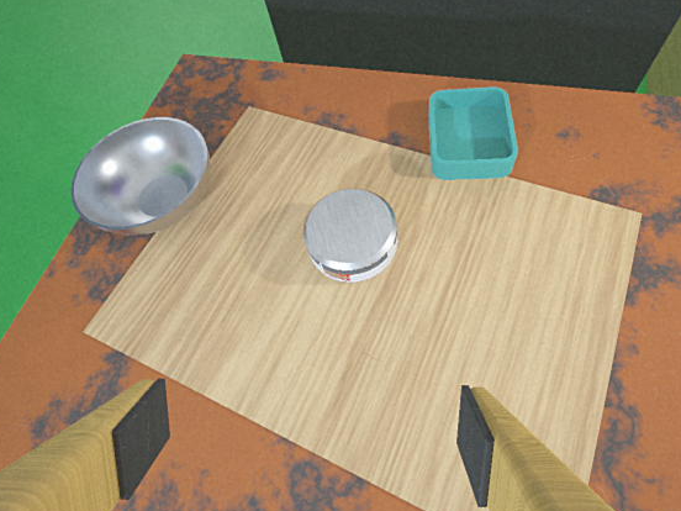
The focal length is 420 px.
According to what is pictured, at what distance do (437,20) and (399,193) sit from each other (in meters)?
0.46

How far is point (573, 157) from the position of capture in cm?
41.8

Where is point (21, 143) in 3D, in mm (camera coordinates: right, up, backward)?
(-1432, 503, -1958)

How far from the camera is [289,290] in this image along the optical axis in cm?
39.4

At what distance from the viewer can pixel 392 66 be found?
0.83 m

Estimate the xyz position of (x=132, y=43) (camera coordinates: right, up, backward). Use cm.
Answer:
(-105.8, 108.1, -219.6)

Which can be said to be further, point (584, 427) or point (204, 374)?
point (204, 374)

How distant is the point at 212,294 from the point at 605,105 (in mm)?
451

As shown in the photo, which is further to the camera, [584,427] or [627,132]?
[627,132]

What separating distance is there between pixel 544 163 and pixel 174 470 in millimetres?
434

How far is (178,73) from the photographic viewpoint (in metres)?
0.56

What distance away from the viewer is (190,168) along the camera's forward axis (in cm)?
47.0

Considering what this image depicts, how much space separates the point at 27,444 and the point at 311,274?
0.904ft

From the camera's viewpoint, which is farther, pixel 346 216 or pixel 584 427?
pixel 346 216

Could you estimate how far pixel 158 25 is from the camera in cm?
224.1

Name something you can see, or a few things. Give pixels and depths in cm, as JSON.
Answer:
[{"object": "bowl", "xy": [142, 177], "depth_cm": 47.8}, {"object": "tray", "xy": [471, 133], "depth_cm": 44.4}, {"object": "can", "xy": [350, 235], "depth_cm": 37.1}]

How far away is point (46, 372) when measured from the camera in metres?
0.40

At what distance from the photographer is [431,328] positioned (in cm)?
35.8
